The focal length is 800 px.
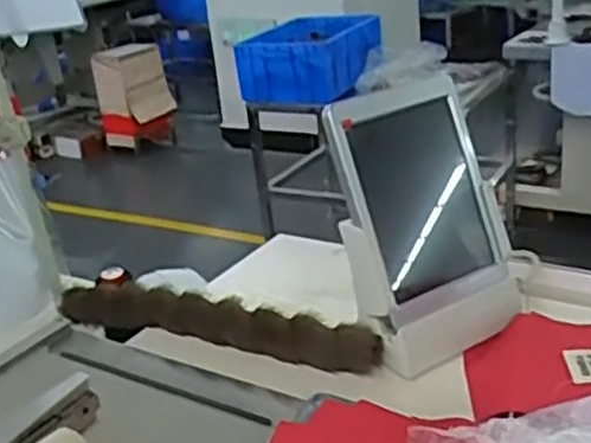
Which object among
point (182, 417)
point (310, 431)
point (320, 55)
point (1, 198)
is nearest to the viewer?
point (310, 431)

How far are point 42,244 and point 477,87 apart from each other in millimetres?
1784

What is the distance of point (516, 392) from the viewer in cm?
69.2

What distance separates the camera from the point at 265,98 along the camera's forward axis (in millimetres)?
2564

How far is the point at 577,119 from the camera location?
8.472ft

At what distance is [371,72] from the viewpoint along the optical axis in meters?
2.54

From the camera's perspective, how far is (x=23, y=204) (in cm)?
99.1

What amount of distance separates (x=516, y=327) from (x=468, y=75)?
1775mm

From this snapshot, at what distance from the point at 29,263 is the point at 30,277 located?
0.02 metres

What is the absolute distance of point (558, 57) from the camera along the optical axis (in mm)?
2441

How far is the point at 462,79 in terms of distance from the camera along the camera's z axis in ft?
8.02

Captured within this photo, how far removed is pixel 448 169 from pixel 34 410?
16.51 inches

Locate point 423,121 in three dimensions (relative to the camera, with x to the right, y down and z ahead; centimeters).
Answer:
(11.8, -9.2, 73.5)

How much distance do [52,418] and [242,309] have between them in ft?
0.79

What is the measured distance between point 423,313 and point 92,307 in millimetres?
379

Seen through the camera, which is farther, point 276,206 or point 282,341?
point 276,206

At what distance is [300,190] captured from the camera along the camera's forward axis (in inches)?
98.05

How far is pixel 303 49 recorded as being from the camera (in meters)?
2.31

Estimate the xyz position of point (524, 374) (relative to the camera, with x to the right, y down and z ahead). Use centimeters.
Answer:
(20.2, 13.5, 70.1)

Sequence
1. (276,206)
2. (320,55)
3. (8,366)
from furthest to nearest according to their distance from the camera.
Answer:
(276,206)
(320,55)
(8,366)

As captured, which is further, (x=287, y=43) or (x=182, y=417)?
(x=287, y=43)

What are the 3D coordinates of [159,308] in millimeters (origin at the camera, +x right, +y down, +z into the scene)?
(-142, 90, 827)

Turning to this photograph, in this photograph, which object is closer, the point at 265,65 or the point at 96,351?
the point at 96,351
